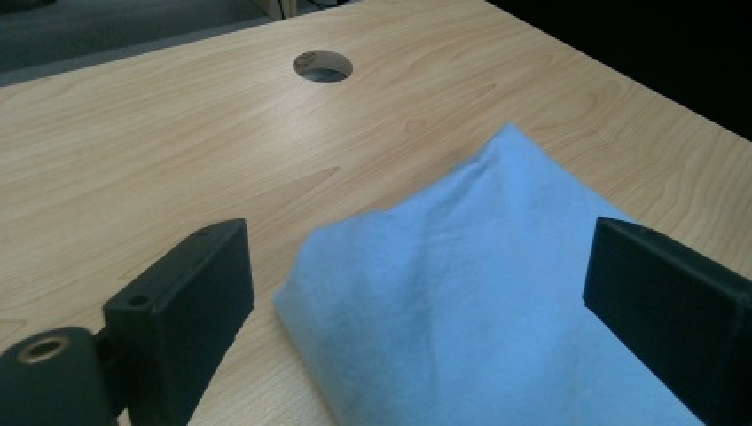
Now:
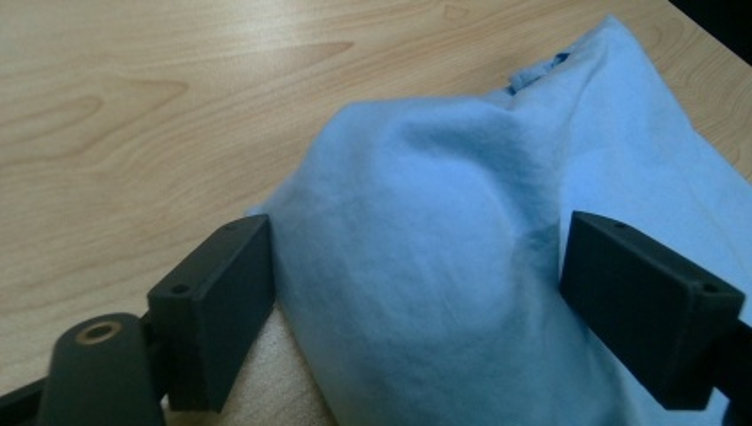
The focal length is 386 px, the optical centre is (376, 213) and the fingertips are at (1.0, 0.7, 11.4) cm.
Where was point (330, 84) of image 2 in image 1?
[324, 200]
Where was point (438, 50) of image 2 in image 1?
[401, 158]
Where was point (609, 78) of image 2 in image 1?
[502, 171]
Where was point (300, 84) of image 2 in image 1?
[304, 204]
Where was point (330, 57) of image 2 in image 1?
[323, 181]
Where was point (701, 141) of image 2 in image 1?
[594, 197]
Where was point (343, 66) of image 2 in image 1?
[332, 186]
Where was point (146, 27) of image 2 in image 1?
[210, 186]
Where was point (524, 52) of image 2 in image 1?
[469, 143]
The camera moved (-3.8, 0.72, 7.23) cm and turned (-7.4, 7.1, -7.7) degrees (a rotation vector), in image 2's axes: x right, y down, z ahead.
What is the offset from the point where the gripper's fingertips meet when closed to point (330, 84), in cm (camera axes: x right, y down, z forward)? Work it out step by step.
Same point in image 1: (324, 200)
Lens distortion: small
Without the rotation = (324, 200) rotated by (7.4, -7.1, 7.7) degrees = (279, 138)
Shift in y = 138 - 84 = 54 px
Pixels from centre = 138 - 213 = -75 px
Depth = (focal length * move down - pixels from centre * move ahead) / shift = (386 * 0.72 - (-75) * 7.23) / 54 = (277.92 - (-542.25)) / 54 = 820.17 / 54 = 15.2 cm
Right of the camera = (x - centre x) * depth / focal length = (330 - 376) * 15.2 / 386 = -1.8 cm
Down from the camera = (y - centre y) * depth / focal length = (84 - 213) * 15.2 / 386 = -5.1 cm
From the fingertips = (right, down, depth) - fingertips = (-1.8, -5.1, 15.2) - (1.0, 0.7, 11.4) = (-2.8, -5.8, 3.8) cm
If I closed now, would that point be between the fingertips? no
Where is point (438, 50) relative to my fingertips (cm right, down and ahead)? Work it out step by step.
Same point in image 1: (401, 158)
Lens distortion: small
Without the rotation = (401, 158) rotated by (7.4, -7.1, 7.7) degrees = (364, 107)
Shift in x = 364 - 438 = -74 px
Pixels from centre = 364 - 376 = -12 px
Depth = (focal length * move right - pixels from centre * move ahead) / shift = (386 * (-3.8) - (-12) * 7.23) / (-74) = (-1466.8 - (-86.76)) / (-74) = -1380.04 / (-74) = 18.6 cm
Right of the camera = (x - centre x) * depth / focal length = (438 - 376) * 18.6 / 386 = 3.0 cm
Down from the camera = (y - centre y) * depth / focal length = (50 - 213) * 18.6 / 386 = -7.9 cm
From the fingertips = (right, down, depth) - fingertips = (3.0, -7.9, 18.6) - (1.0, 0.7, 11.4) = (2.0, -8.6, 7.2) cm
If I closed now, would that point be between the fingertips? no
